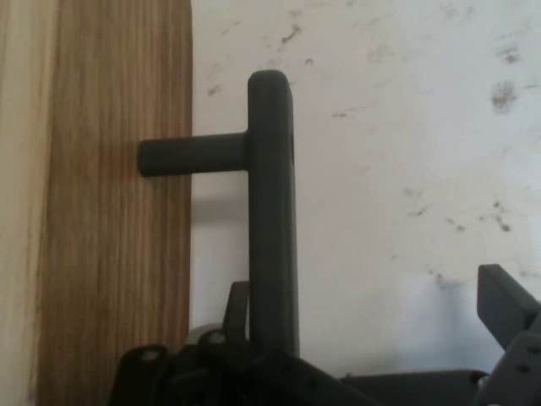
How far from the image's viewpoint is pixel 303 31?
25.3cm

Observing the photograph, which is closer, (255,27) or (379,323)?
(379,323)

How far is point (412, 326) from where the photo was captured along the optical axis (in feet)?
0.72

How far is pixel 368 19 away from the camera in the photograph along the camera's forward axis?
9.72 inches

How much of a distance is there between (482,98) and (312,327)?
0.415ft

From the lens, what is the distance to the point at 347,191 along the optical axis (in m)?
0.23

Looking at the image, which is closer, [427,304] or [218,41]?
[427,304]

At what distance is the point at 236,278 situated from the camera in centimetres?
23.7

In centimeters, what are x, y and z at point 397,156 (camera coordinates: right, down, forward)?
(5.7, -2.1, 23.2)

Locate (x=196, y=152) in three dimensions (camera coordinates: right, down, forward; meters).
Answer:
(-0.027, -0.018, 0.182)

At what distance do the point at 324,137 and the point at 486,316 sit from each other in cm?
10.9

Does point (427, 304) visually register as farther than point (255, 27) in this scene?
No

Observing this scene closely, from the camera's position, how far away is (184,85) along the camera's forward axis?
248 millimetres

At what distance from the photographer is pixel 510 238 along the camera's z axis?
216 millimetres

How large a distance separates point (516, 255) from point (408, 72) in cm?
9.4

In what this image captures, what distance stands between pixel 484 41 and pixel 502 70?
1.6cm

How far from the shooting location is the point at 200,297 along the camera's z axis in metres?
0.24

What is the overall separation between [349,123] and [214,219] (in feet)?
0.26

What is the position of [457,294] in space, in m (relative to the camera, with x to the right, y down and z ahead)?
(0.079, 0.039, 0.217)

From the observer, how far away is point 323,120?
9.56 inches

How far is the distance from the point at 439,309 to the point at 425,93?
97mm
